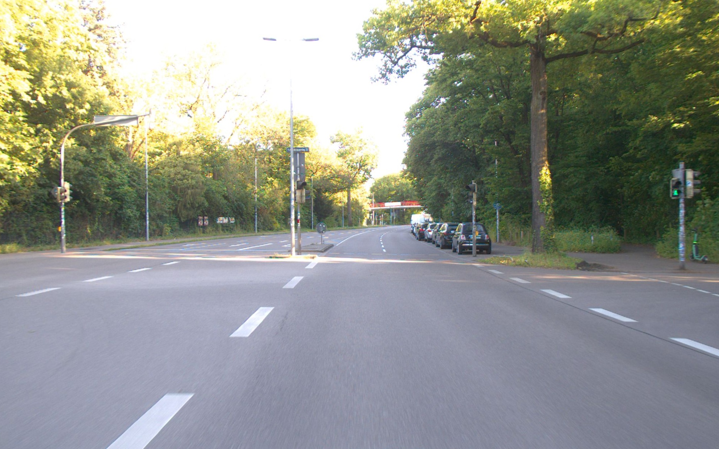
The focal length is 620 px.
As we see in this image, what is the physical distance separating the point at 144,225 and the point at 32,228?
14.4 meters

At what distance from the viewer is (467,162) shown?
176 feet

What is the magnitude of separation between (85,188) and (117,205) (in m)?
3.72

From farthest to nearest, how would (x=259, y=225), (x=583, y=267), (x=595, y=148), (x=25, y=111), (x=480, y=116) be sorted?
(x=259, y=225) → (x=595, y=148) → (x=480, y=116) → (x=25, y=111) → (x=583, y=267)

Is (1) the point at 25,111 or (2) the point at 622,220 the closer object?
(1) the point at 25,111

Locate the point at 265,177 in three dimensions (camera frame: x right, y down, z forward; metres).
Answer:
(-11.90, -5.65, 78.26)

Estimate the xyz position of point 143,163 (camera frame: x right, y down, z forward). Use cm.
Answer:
(-1568, -423, 4498)

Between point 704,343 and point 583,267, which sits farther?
point 583,267

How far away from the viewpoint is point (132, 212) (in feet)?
137

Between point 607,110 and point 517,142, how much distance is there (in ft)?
27.0

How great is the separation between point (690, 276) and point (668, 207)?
779 inches

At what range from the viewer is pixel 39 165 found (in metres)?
31.6

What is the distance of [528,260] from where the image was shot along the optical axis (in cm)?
2198

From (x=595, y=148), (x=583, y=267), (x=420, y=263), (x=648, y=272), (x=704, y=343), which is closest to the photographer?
(x=704, y=343)

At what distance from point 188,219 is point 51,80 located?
2567 centimetres

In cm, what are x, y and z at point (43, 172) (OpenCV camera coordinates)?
(-1612, -251, 3167)

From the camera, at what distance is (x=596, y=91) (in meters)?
41.4

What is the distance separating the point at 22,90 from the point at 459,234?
2131 centimetres

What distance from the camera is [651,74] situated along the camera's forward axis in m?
23.6

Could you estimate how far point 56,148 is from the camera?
31.1m

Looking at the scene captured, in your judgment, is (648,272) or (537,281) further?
(648,272)

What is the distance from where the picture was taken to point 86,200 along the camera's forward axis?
37432 millimetres

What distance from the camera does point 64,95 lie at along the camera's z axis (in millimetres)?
30520
